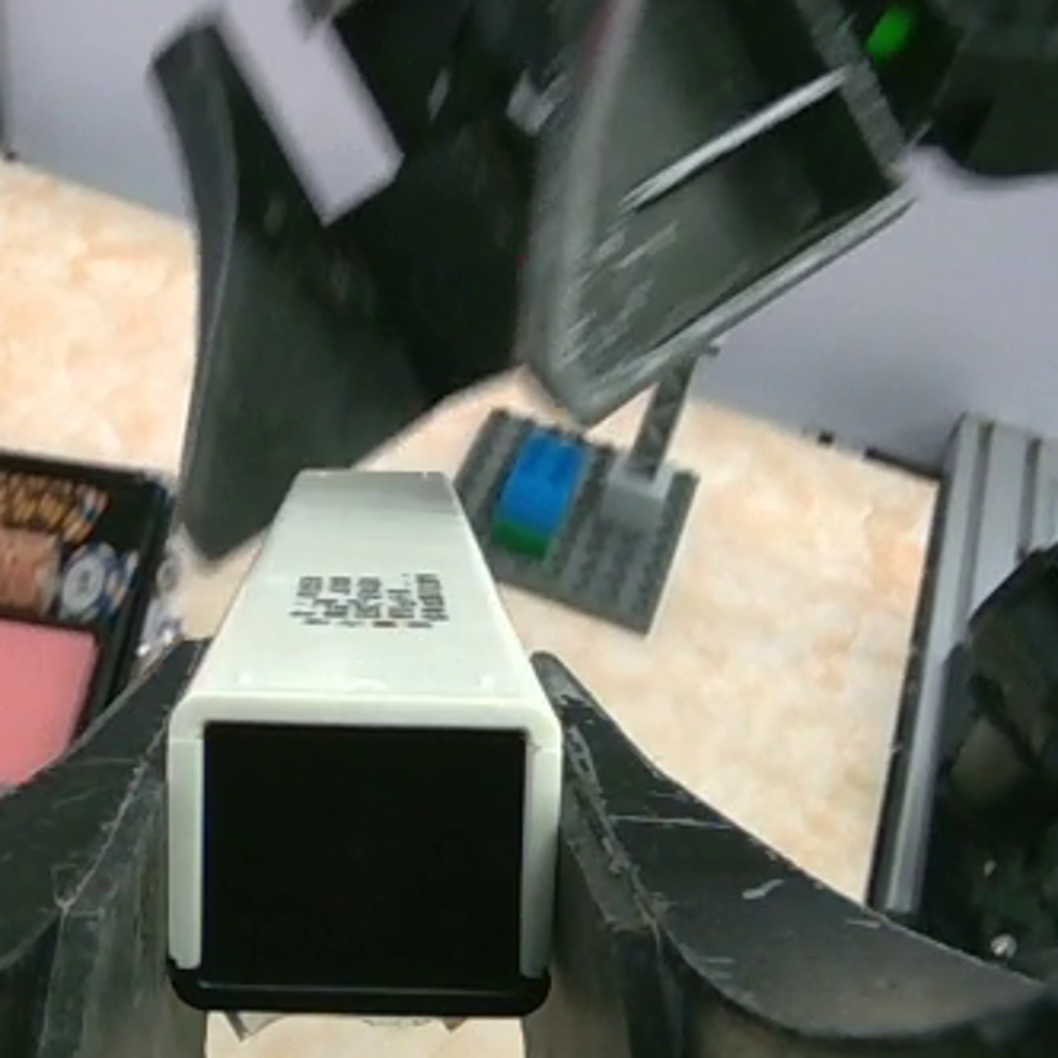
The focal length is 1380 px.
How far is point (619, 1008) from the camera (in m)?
0.08
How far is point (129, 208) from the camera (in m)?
0.95
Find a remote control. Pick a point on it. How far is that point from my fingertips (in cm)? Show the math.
Where the fingertips would meet: at (360, 689), depth ≈ 14.9 cm
Remote control: at (364, 654), depth ≈ 11.2 cm
Forward = object depth - fingertip depth = 11.2 - 14.9 = -3.7 cm
Right of the fingertips ≈ 0.0 cm
Down from the fingertips ≈ -0.8 cm
Total distance = sqrt(forward^2 + right^2 + down^2) = sqrt((-3.7)^2 + 0.0^2 + (-0.8)^2) = 3.8 cm
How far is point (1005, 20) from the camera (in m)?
0.30
